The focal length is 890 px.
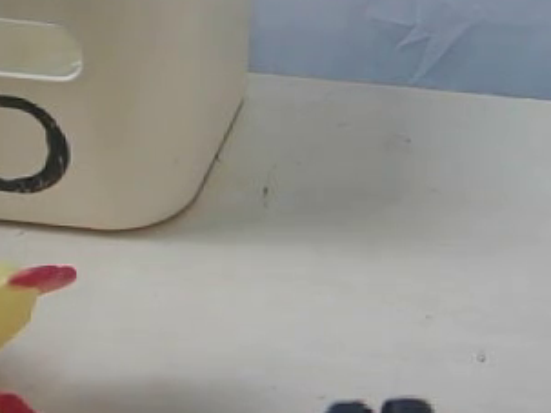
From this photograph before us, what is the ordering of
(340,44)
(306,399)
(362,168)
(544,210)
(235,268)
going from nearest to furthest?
(306,399) < (235,268) < (544,210) < (362,168) < (340,44)

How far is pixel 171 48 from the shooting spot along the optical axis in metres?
0.453

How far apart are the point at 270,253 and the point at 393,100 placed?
22.1 cm

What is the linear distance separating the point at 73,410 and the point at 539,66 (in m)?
0.541

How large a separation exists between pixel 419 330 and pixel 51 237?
0.205 m

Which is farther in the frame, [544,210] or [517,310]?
[544,210]

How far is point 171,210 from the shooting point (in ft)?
1.686

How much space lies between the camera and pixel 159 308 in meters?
0.450

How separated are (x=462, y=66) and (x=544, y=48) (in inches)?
2.88

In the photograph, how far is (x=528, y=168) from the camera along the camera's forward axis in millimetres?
577

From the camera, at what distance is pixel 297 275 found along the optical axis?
47.3 centimetres

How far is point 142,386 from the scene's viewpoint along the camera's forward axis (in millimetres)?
402

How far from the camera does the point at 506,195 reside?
547 millimetres

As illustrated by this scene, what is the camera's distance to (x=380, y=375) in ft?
1.335

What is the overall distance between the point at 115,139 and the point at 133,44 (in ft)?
0.175

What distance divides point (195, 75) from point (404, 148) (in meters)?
0.172

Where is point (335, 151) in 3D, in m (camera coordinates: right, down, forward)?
(0.040, -0.036, 0.592)

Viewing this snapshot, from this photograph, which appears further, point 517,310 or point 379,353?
point 517,310

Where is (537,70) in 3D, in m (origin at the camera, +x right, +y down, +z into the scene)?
(0.231, -0.121, 0.777)

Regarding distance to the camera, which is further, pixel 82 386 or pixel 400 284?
pixel 400 284

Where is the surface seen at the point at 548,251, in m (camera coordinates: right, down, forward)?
(0.154, 0.026, 0.495)

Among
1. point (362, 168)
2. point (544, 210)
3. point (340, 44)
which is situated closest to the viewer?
point (544, 210)

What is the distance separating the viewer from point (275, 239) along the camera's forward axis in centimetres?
50.3
